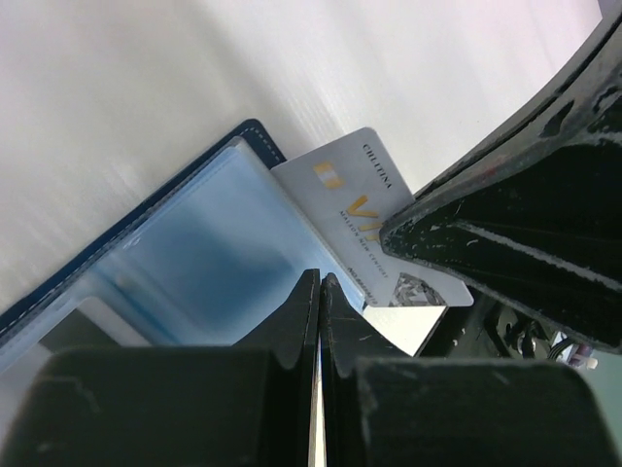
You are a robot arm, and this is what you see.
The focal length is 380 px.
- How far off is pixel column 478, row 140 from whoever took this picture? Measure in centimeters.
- approx. 25.3 centimeters
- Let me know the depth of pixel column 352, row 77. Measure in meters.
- approx. 0.190 meters
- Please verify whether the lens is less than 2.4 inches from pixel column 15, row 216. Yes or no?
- no
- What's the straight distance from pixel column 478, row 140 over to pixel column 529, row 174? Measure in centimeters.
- approx. 17.4 centimeters
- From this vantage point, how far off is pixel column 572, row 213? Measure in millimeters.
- approx. 96 millimeters
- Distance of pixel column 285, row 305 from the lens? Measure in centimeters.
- approx. 10.6 centimeters
